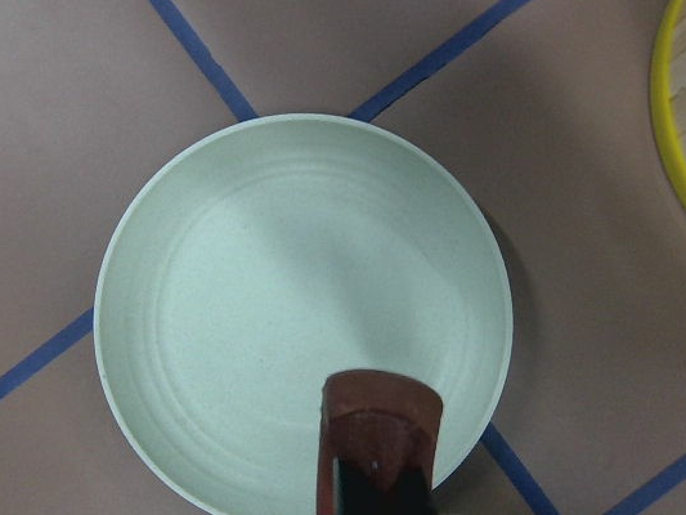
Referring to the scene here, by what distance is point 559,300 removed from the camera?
0.302m

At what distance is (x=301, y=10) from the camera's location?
317 mm

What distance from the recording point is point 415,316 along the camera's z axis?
0.301m

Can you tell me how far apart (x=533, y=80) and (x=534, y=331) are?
5.06 inches

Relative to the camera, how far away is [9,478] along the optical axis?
0.304m

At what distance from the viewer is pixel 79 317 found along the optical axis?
0.309 meters

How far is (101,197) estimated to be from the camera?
31.3 cm

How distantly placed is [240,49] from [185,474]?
0.714 feet

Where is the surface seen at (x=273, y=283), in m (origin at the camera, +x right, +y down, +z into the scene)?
(-0.036, 0.014, 0.304)

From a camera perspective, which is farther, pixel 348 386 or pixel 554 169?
pixel 554 169

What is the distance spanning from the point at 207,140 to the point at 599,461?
0.249 metres

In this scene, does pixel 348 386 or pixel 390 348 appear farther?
pixel 390 348

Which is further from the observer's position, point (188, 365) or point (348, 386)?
point (188, 365)

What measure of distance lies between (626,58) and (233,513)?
298mm

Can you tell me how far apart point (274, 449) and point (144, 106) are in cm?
19.1

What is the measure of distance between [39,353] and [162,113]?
14.2 cm

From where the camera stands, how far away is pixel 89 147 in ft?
1.033

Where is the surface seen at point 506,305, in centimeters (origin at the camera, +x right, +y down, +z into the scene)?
(7.6, 2.3, 27.7)

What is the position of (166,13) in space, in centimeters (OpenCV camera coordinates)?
(-9.4, -12.9, 31.8)

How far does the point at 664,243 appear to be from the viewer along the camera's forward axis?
0.992 feet

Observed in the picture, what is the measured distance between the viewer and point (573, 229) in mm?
304
